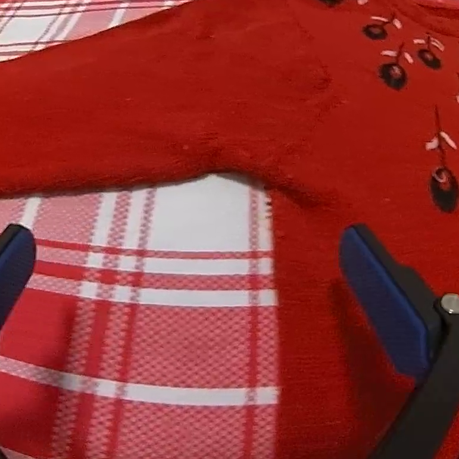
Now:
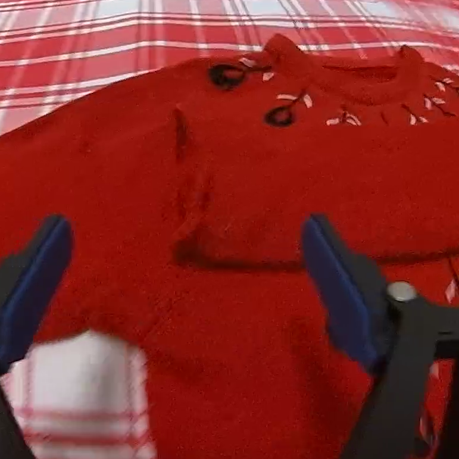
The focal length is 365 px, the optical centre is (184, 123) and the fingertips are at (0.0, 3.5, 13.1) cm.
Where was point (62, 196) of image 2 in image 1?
[187, 65]
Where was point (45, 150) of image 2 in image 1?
[168, 34]
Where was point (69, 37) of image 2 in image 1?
out of view
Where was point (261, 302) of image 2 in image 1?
[373, 154]
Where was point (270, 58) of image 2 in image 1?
out of view
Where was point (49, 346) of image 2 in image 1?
[170, 187]
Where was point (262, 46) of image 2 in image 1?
out of view
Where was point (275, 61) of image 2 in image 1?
out of view
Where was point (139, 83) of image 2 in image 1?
out of view
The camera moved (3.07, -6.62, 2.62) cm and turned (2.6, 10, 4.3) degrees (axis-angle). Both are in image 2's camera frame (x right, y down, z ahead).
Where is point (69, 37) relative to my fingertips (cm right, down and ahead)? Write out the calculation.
Match in image 1: out of view, so can't triangulate
Depth by eye ~ 32.7 cm
Right of the camera ~ -11.0 cm
Down from the camera ~ -8.2 cm
Offset = (right, down, depth) - fingertips = (-11.0, -8.2, 32.7) - (0.0, 3.5, 13.1) = (-11.0, -11.7, 19.6) cm
Is that point where the fingertips would close? no
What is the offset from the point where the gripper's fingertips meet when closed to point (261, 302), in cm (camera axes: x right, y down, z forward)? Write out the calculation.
Match in image 1: (373, 154)
Lens distortion: too large to triangulate
Depth by eye ~ 15.6 cm
Right of the camera ~ 3.6 cm
Down from the camera ~ 8.5 cm
Offset = (right, down, depth) - fingertips = (3.6, 8.5, 15.6) - (0.0, 3.5, 13.1) = (3.6, 5.0, 2.5) cm
Is that point where the fingertips would close? no
